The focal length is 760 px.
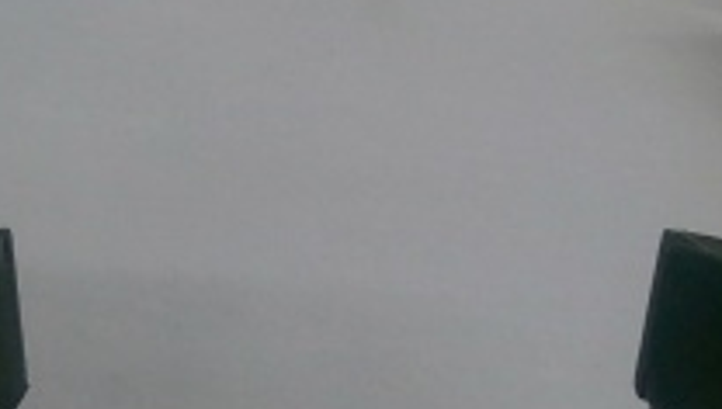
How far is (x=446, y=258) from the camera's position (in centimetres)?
21.4

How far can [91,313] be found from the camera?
16.4 centimetres

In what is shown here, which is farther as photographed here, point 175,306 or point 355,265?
point 355,265

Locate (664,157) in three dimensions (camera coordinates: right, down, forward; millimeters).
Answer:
(107, -16, 289)

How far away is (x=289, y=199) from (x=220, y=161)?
2.3 cm

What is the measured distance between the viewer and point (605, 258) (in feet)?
0.777

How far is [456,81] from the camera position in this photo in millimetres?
284

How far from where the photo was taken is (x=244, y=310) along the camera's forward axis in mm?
179

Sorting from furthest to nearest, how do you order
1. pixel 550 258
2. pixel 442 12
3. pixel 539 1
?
pixel 539 1, pixel 442 12, pixel 550 258

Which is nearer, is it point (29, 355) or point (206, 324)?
point (29, 355)

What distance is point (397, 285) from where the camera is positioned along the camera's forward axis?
0.201 m

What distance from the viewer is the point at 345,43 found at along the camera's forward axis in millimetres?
281

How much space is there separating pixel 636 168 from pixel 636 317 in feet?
0.241

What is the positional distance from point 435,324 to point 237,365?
0.180ft

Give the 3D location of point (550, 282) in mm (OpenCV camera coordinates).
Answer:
(52, 22, 221)

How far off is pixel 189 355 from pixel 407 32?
17.7cm

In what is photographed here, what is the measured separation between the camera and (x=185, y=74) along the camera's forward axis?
240 mm

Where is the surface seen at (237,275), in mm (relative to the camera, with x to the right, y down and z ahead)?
(-31, 18, 186)

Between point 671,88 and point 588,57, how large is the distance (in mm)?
36

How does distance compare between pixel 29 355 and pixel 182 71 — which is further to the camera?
pixel 182 71

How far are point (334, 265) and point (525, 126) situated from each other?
0.109m

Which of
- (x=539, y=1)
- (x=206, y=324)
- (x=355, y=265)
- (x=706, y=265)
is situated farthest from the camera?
(x=539, y=1)

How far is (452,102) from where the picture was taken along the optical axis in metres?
0.273
